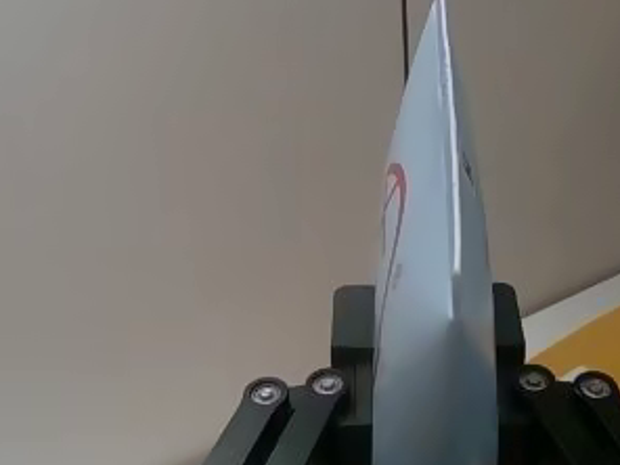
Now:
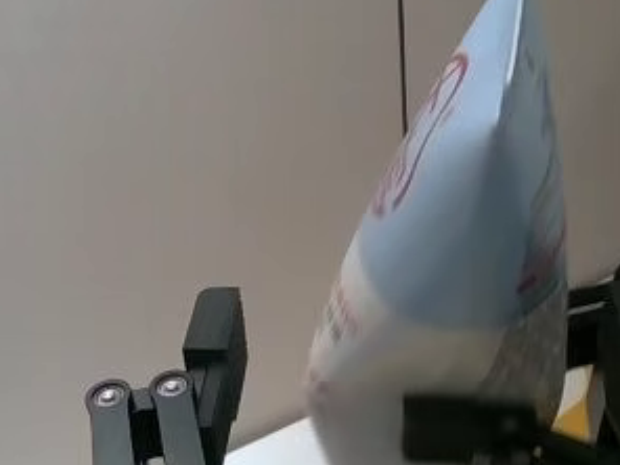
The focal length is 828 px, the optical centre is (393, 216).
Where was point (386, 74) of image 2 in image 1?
[388, 74]
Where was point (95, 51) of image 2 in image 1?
[97, 50]
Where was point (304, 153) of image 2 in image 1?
[307, 153]
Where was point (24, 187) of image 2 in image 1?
[27, 186]
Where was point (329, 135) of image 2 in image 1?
[332, 134]
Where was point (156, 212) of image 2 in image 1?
[158, 211]
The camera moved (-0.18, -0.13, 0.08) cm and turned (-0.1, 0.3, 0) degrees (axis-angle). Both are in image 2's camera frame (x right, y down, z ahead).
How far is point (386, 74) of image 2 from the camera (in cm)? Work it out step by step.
Match in image 1: (388, 74)
Lens distortion: small
With the camera's turn undone = (388, 74) rotated by (0.1, -0.3, 0) degrees = (384, 73)
Parallax in x = 384 − 386 = -2 px, too small to triangulate
Estimated depth ≈ 56.6 cm
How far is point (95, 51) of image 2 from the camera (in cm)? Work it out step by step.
Match in image 1: (97, 50)
Lens distortion: small
With the camera's turn undone = (97, 50) rotated by (0.1, -0.3, 0) degrees = (92, 48)
Parallax in x = 92 − 95 = -3 px, too small to triangulate
Estimated depth ≈ 43.1 cm
